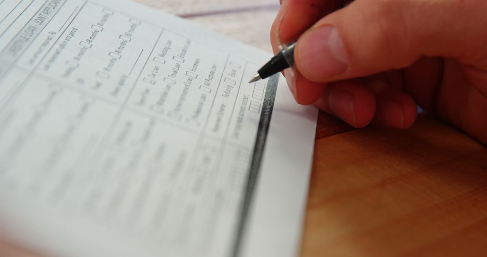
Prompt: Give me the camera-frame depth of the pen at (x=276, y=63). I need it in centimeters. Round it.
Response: The camera is 16 cm from the pen at (x=276, y=63).

